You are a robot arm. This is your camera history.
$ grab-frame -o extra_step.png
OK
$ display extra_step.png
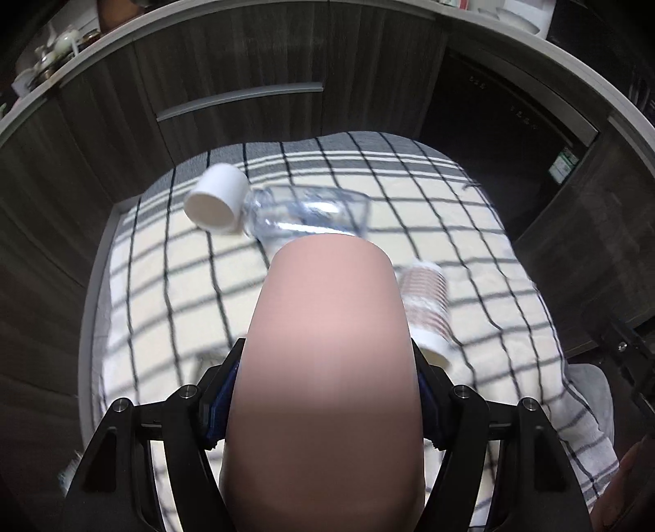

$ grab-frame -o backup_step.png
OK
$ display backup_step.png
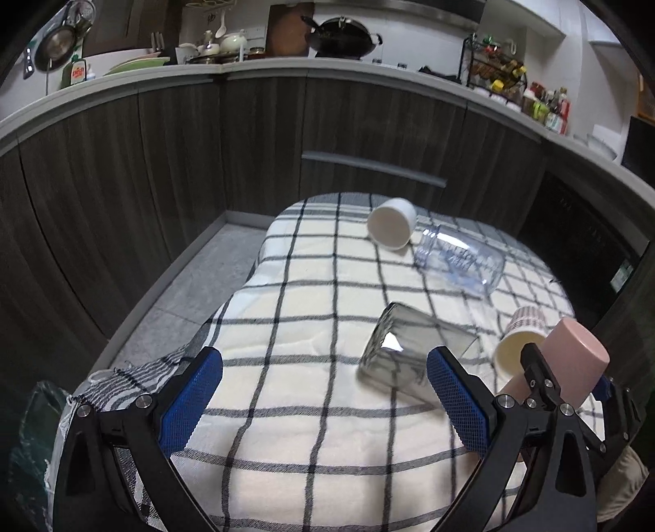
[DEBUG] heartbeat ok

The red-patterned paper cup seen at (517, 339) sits 19.6 cm from the camera.
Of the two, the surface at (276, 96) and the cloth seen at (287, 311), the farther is the surface at (276, 96).
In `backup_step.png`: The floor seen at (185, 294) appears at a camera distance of 88.7 cm.
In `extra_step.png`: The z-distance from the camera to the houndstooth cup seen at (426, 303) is 19.0 cm.
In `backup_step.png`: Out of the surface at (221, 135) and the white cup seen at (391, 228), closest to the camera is the white cup seen at (391, 228).
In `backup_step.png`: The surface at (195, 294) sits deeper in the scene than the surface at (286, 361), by 67.9 cm.
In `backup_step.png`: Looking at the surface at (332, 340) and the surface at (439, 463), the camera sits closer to the surface at (439, 463).
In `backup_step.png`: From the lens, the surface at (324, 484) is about 14.0 cm away.
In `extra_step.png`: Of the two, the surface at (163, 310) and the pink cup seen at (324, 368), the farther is the surface at (163, 310).
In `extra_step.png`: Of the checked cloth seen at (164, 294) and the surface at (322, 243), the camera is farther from the checked cloth seen at (164, 294).
